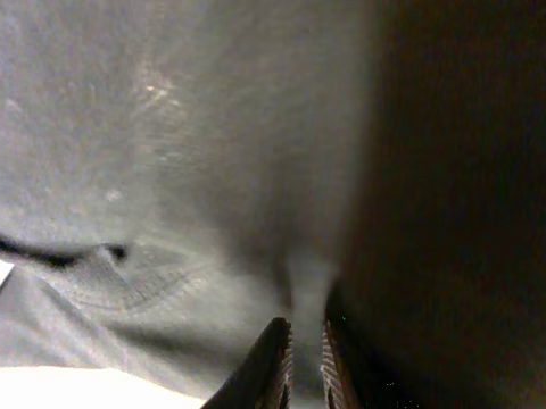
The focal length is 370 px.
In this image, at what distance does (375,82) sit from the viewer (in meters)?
0.072

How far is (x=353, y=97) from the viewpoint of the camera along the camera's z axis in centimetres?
7.5

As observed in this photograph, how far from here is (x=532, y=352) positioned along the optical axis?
0.086 metres

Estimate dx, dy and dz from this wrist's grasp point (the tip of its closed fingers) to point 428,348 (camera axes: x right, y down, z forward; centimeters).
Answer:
(3.2, 0.3, -0.3)

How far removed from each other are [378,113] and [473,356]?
6.7 cm

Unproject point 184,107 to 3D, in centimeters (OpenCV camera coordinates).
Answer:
(-2.0, -2.3, 8.9)

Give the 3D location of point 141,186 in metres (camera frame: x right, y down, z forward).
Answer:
(-0.036, -0.005, 0.105)

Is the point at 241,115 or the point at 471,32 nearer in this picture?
the point at 471,32

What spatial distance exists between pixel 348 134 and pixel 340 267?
3.4 cm

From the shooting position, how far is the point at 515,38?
61 mm

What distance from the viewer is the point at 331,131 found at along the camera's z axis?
0.262 ft

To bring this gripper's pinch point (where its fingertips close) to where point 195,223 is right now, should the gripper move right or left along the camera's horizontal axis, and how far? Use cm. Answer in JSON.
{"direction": "left", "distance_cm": 2.9}

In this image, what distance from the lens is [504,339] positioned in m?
0.087

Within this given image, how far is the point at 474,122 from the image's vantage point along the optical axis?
0.070m

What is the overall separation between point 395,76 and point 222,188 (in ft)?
0.159

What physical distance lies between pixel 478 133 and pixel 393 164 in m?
0.018

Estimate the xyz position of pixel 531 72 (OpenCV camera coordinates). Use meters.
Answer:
(0.047, -0.024, 0.063)

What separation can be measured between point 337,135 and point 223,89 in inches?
1.08

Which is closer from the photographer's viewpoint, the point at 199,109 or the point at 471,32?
the point at 471,32

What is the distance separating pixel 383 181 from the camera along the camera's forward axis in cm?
8.2

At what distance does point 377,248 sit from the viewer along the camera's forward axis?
0.290ft

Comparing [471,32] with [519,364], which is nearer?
[471,32]

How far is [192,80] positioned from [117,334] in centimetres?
10.1

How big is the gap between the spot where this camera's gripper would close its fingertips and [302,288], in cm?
1.3
